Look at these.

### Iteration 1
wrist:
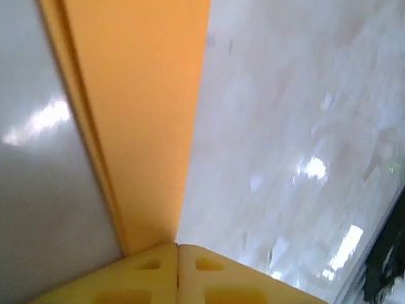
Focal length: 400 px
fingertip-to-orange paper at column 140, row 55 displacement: 0 in to the left, 2 in up, 0 in back

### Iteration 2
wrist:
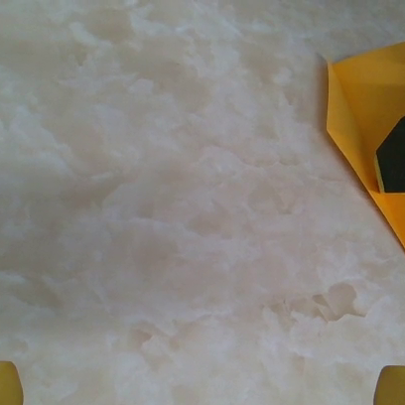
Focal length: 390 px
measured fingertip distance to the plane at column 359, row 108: 13 in
